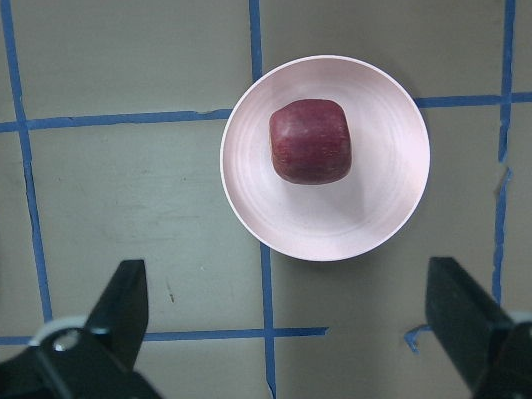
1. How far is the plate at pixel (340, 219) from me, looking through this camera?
The z-distance from the camera to the plate at pixel (340, 219) is 0.469 meters.
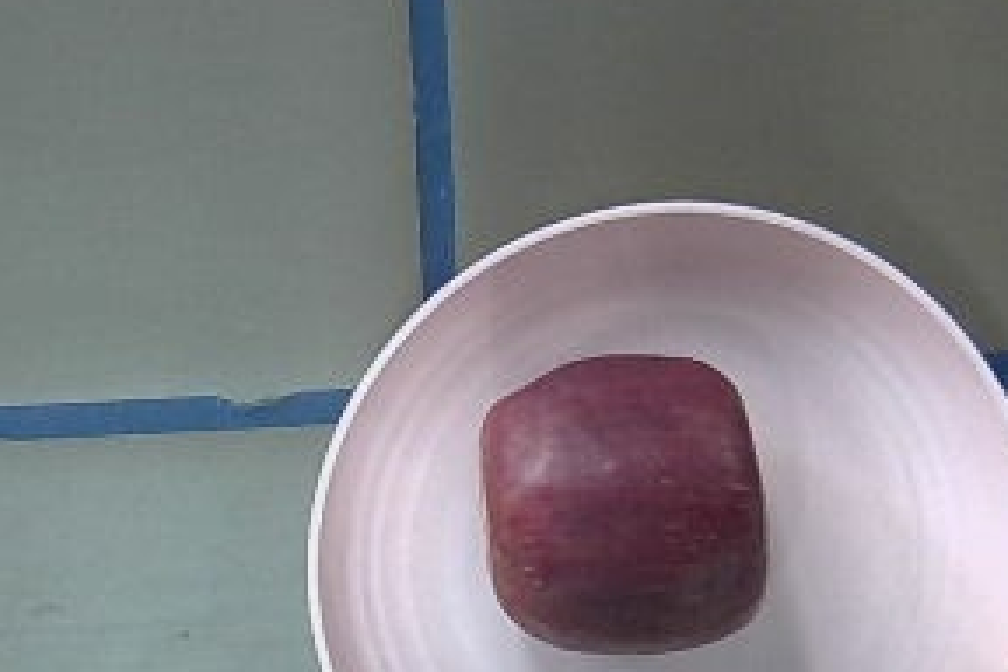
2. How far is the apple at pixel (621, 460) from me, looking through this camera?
The z-distance from the camera to the apple at pixel (621, 460) is 0.382 meters.
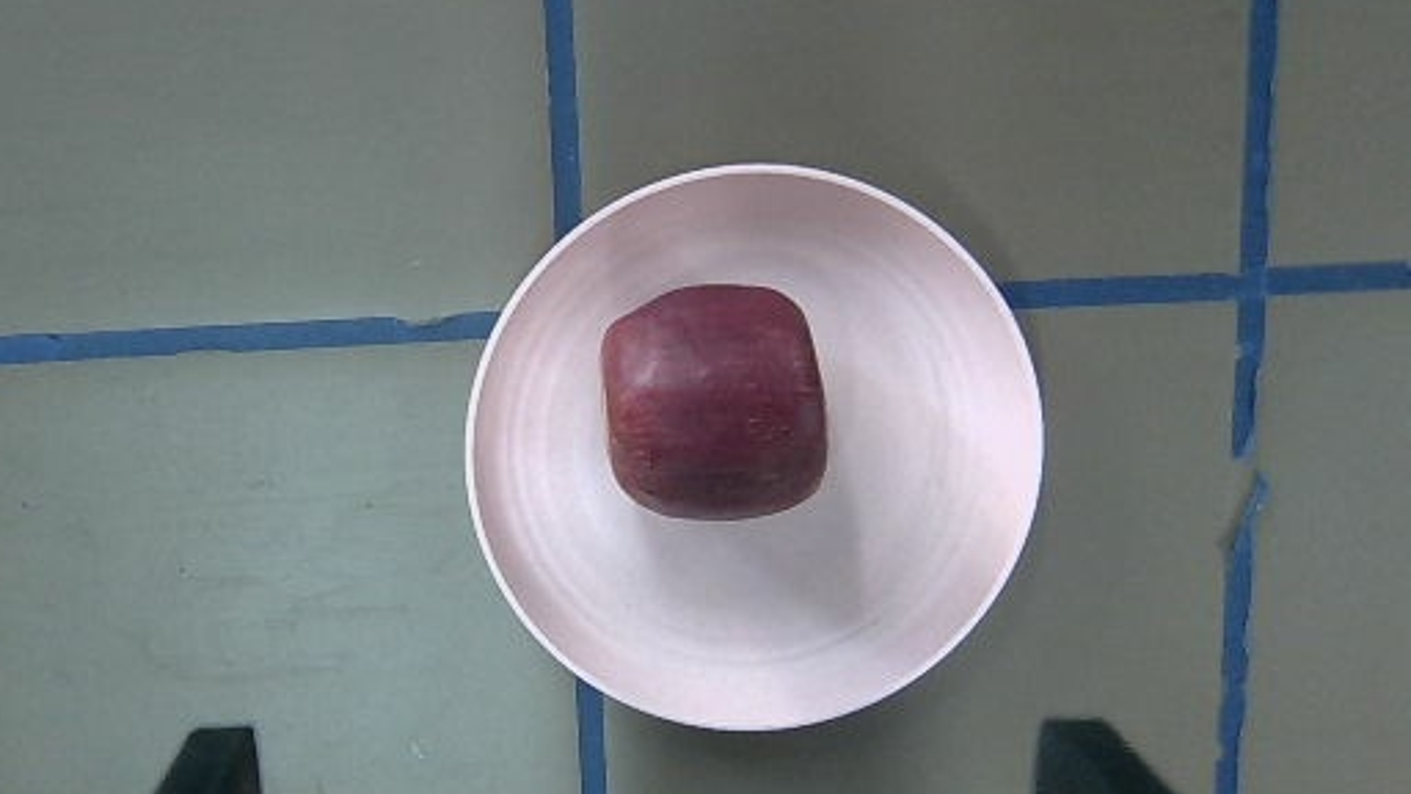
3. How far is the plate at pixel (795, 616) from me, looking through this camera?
The z-distance from the camera to the plate at pixel (795, 616) is 0.470 meters.
